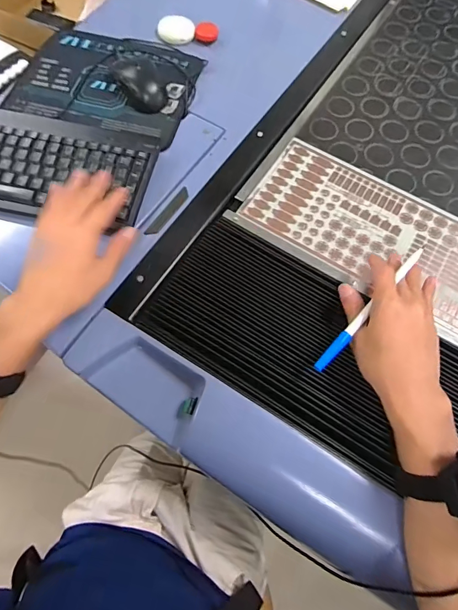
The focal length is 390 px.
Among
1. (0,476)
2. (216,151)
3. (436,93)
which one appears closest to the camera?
(216,151)

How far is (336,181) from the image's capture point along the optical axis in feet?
1.728

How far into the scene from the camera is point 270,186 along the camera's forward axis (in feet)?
1.703

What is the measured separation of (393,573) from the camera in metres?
0.356

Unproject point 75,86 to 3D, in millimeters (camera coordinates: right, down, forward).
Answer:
(-231, -329, 578)

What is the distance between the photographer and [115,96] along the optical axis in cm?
57.1

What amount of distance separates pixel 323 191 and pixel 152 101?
0.280 meters

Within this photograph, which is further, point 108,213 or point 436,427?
point 108,213

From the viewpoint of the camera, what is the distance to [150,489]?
0.554 metres

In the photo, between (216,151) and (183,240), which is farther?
(216,151)

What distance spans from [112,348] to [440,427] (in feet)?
1.086

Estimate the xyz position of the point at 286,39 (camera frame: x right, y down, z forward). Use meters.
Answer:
(0.096, -0.443, 0.640)

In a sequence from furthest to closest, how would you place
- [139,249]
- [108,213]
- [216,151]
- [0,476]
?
[0,476] → [216,151] → [139,249] → [108,213]

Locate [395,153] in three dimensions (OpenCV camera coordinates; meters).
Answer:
(0.239, -0.218, 0.549)

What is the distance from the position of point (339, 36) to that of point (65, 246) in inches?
23.09

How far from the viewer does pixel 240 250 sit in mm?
483

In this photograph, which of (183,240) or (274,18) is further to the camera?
(274,18)

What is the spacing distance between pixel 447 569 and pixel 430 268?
31.8cm

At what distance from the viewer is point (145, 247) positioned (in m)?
0.476

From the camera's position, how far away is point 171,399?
44.3cm

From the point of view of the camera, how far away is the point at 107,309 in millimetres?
443

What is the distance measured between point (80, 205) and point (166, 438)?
26.9 centimetres

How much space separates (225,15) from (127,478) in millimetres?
783
